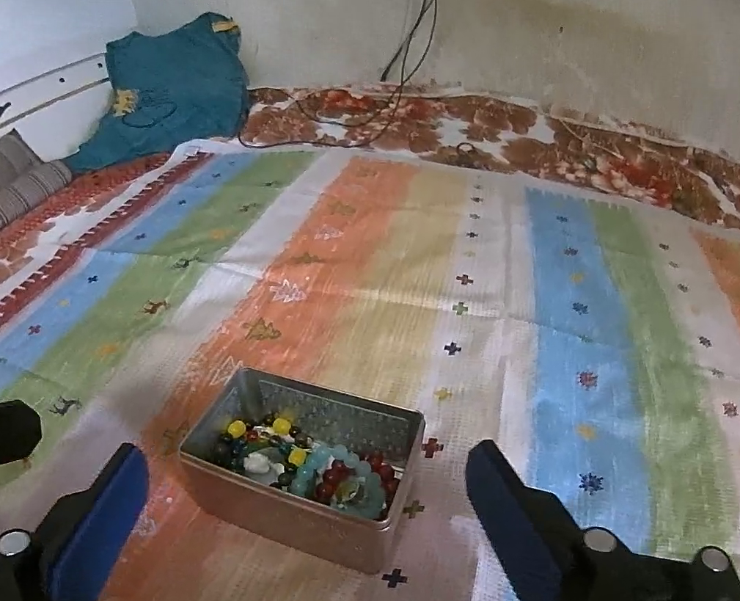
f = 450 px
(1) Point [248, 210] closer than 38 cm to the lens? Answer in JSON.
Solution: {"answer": false}
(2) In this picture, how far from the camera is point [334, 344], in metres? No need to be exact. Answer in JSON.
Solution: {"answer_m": 0.44}
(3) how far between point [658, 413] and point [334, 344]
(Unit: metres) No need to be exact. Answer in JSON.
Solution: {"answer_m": 0.33}
